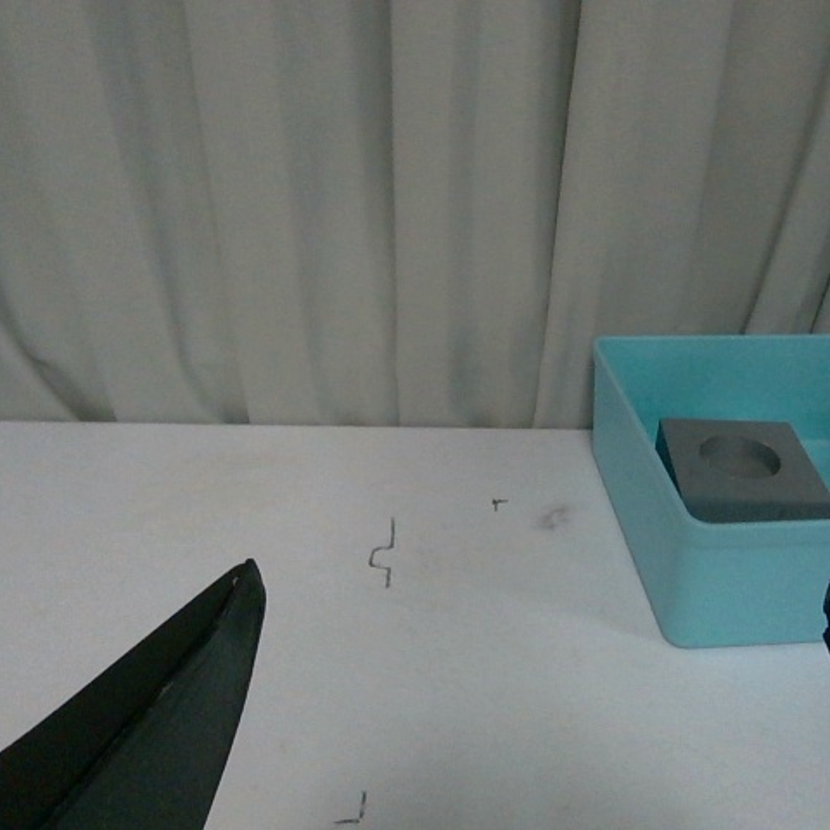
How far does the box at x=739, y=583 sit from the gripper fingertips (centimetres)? approximately 31 centimetres
